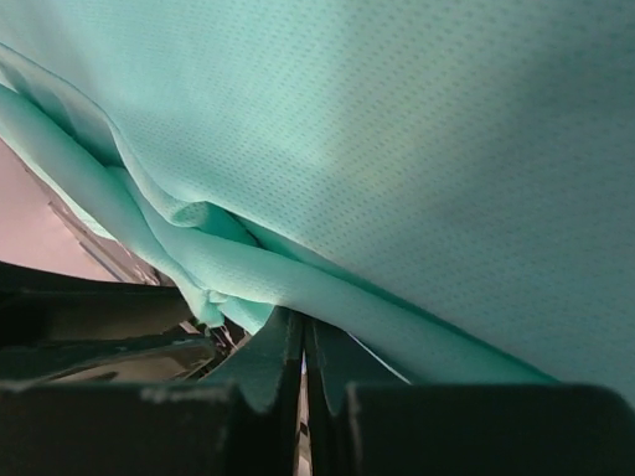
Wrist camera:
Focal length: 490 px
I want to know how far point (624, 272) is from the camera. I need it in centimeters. Point (624, 272) sits 6.5 cm from the camera.
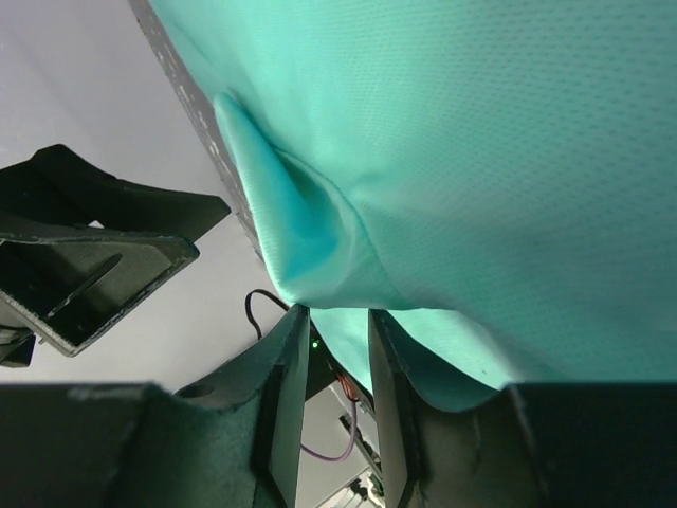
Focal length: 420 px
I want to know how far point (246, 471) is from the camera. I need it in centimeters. Point (246, 471) sits 6.0 cm from the camera.
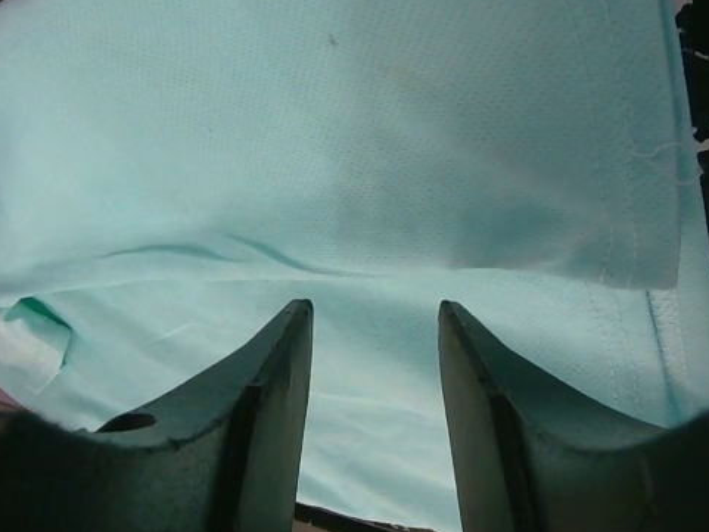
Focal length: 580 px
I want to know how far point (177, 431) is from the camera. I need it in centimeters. Point (177, 431) sits 7.2 cm from the camera.
